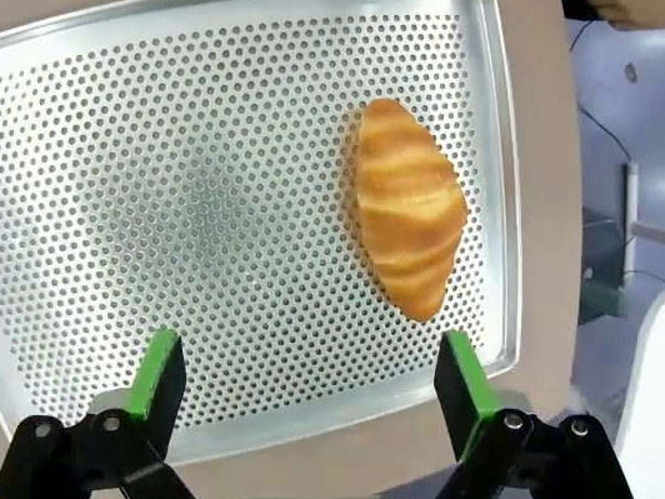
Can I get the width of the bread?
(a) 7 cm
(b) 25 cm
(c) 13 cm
a
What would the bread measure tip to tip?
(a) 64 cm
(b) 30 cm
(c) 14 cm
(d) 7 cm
c
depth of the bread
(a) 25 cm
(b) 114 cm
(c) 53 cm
a
